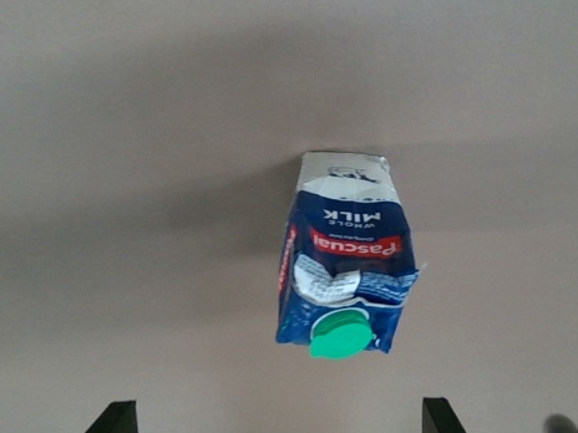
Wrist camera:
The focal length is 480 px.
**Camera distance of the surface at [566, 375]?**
Its depth is about 0.506 m.

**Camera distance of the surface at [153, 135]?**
Its depth is about 0.424 m.

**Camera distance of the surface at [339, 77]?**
Its depth is about 0.392 m.

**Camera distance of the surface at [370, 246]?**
Its depth is about 0.268 m.

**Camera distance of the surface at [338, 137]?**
Its depth is about 0.413 m.

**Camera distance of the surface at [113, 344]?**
Its depth is about 0.527 m.

